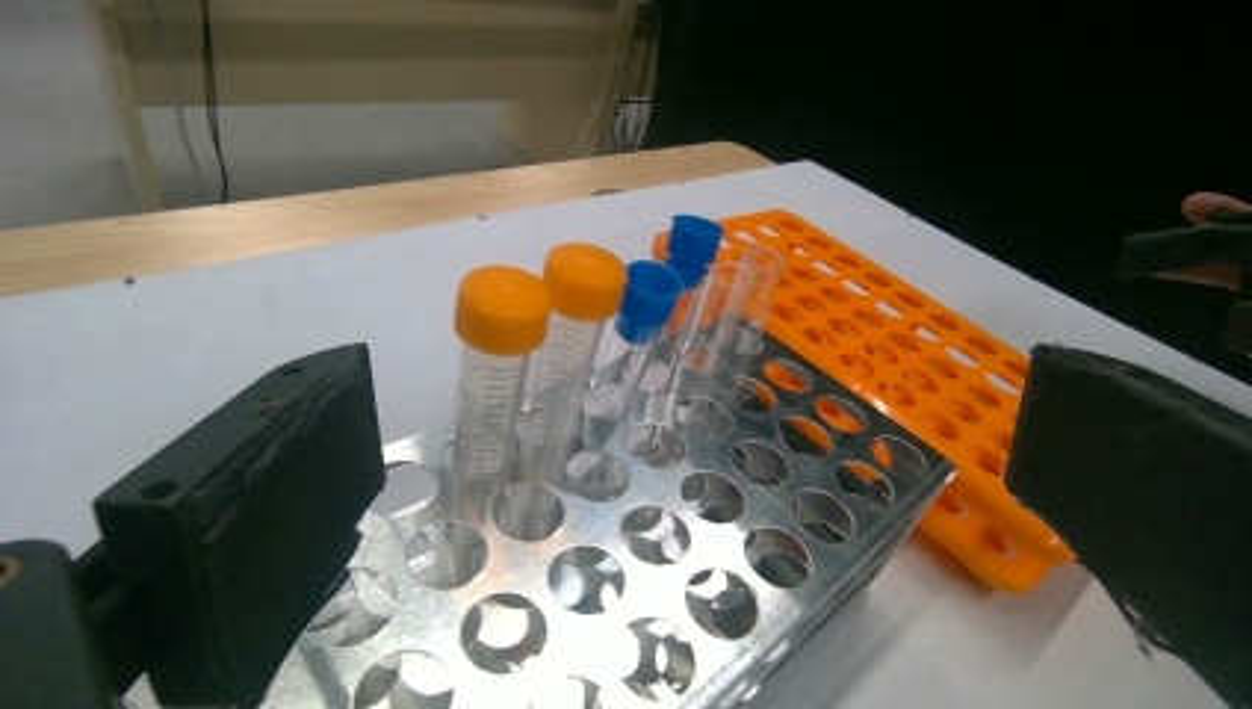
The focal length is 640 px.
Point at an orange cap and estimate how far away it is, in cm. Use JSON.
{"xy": [503, 296], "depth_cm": 13.8}
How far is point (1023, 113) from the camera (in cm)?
103.5
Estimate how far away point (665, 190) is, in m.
0.540
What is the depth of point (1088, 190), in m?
0.986
